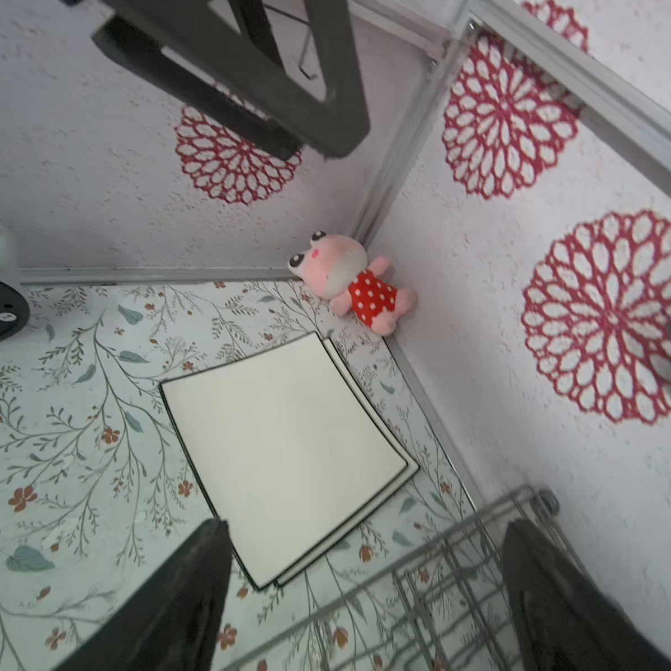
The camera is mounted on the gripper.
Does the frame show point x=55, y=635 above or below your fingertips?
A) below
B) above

A)

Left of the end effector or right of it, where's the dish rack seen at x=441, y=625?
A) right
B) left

A)

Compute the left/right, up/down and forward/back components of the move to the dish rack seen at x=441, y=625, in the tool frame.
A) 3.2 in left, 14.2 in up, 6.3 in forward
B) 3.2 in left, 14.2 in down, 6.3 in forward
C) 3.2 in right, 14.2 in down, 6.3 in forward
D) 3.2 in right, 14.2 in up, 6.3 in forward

C)

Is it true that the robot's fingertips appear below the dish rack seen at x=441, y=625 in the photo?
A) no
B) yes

A)

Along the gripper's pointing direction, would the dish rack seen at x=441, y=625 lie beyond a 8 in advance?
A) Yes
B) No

B)

